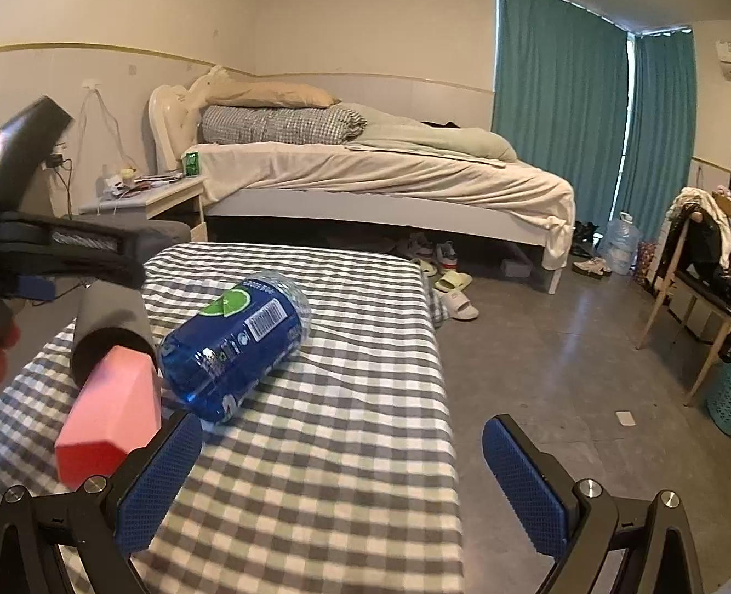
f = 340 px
Q: Please determine whether the spot at pixel (x=524, y=504) is closer to the camera than the spot at pixel (x=475, y=296). Yes or no?
A: yes
Q: Is it the spot at pixel (x=382, y=141) or the spot at pixel (x=536, y=205) that's closer to the camera?
A: the spot at pixel (x=536, y=205)
Q: What distance is there between the spot at pixel (x=524, y=504) and the spot at pixel (x=325, y=28) (m)?
A: 3.27 m
Q: Let me know the depth of the spot at pixel (x=104, y=377). In m, please.
A: 0.15 m
Q: What's the distance to the spot at pixel (x=325, y=28) from the camera position (m)?
A: 2.25 m
